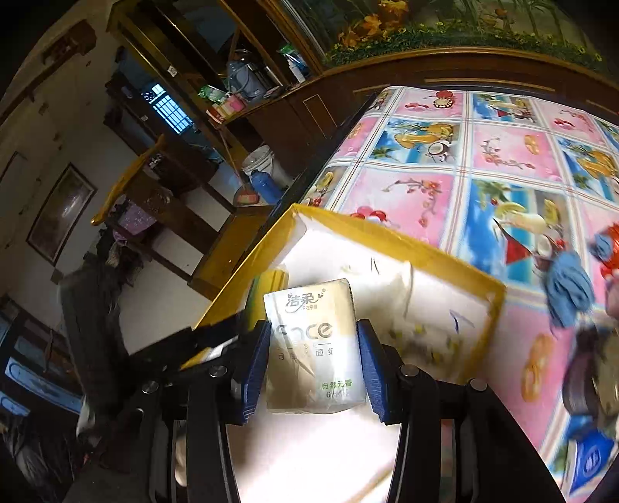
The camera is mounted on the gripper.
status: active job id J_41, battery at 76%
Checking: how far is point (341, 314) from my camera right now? Roughly 11.6 centimetres
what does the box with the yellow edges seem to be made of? it looks like it's made of cardboard.
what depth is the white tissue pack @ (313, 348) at Roughly 11.2 centimetres
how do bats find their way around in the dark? many bats make high-pitched calls and listen for the echoes.
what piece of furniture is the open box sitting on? table
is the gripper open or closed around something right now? closed around a small pack
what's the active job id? it's J_41
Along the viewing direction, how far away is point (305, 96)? Roughly 113.3 centimetres
